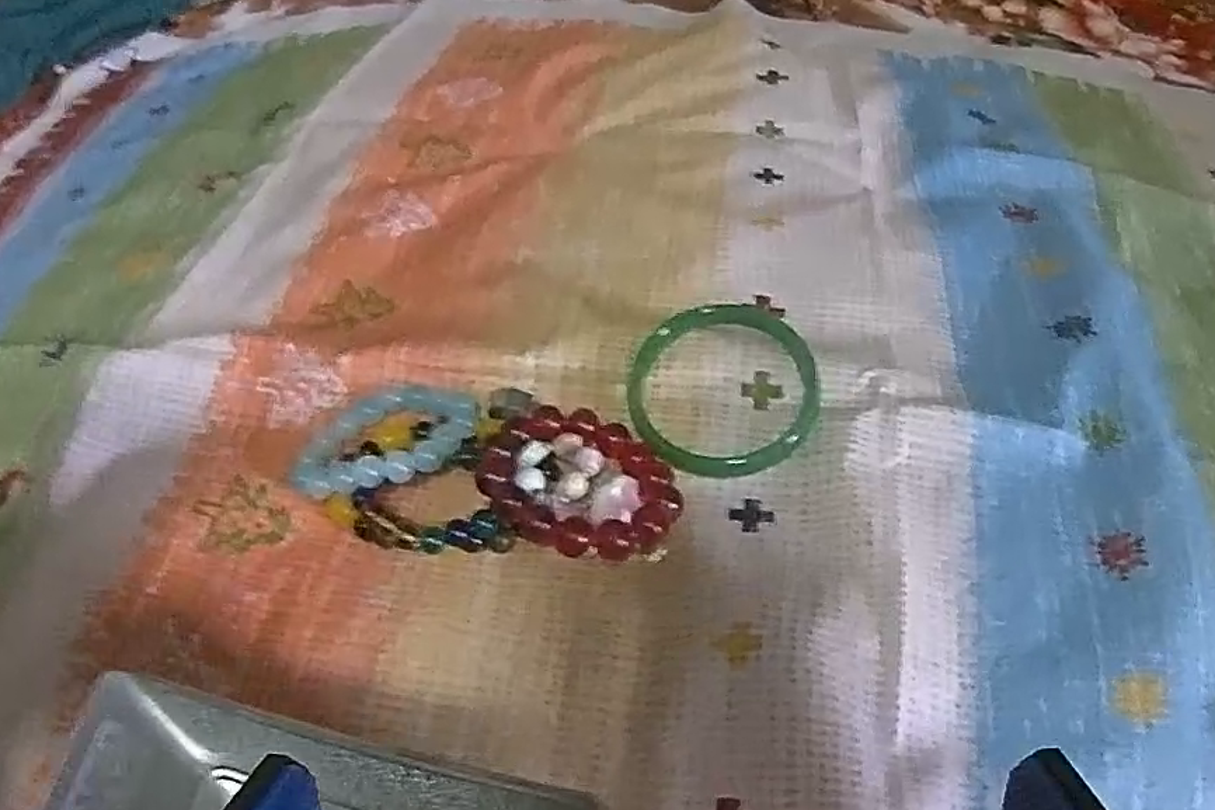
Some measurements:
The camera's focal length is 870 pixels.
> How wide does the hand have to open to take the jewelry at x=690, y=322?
~2.9 in
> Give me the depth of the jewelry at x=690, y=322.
~13.3 in
